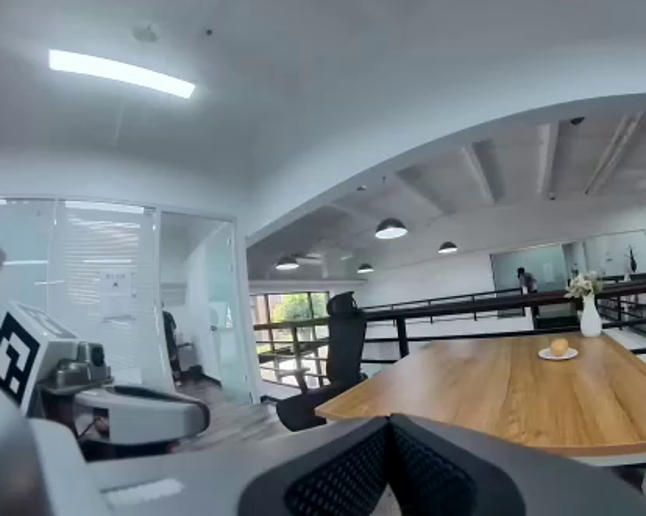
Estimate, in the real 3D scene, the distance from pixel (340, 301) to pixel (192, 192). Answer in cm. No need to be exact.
It comes to 252 centimetres.
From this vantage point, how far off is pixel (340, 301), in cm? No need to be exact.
165 centimetres from the camera.
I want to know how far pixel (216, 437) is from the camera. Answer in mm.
Looks like 1941 millimetres.
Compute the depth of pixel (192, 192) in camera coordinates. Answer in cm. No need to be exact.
It's about 299 centimetres away.
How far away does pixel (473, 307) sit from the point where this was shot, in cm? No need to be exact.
About 123 centimetres.
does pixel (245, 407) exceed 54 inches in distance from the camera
Yes.
